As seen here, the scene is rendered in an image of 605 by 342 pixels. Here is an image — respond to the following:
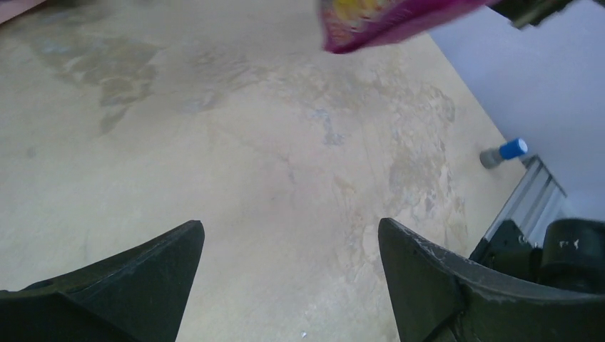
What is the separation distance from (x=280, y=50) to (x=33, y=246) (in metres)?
0.332

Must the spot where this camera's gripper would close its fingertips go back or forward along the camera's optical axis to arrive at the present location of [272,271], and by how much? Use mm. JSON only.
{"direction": "forward", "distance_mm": 158}

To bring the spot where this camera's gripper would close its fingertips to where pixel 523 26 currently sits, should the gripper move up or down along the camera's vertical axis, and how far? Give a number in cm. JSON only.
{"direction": "up", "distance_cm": 12.5}

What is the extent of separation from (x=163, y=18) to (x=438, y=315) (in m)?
0.397

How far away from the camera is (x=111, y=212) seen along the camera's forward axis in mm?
262

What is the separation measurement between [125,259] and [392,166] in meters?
0.381

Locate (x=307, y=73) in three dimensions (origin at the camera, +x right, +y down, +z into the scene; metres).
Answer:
(0.000, -0.137, 0.416)

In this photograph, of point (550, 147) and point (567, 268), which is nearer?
point (567, 268)

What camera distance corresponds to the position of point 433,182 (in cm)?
45.4

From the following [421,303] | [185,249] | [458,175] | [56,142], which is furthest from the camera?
[458,175]

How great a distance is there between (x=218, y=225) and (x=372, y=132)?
0.248 m

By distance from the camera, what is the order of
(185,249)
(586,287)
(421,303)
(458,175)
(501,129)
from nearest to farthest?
(421,303), (185,249), (586,287), (458,175), (501,129)

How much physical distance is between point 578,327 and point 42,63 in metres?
0.387

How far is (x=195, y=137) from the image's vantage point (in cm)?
31.8

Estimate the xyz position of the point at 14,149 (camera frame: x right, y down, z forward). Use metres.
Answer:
(-0.239, -0.020, 0.248)

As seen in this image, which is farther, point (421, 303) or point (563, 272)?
point (563, 272)

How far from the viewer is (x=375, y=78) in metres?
0.476

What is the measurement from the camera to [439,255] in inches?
3.74

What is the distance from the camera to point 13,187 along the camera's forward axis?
24.0cm

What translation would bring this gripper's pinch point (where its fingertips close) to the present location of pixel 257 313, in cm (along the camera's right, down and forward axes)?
(-3.9, 10.7, 13.9)

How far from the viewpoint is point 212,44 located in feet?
1.198

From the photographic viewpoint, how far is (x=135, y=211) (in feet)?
0.891

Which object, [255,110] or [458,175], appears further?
[458,175]

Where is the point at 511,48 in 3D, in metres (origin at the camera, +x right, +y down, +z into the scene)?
(0.354, -0.219, 0.526)

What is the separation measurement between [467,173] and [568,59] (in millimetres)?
239

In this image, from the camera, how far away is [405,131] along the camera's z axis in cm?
46.5

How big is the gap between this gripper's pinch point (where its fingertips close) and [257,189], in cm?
18.6
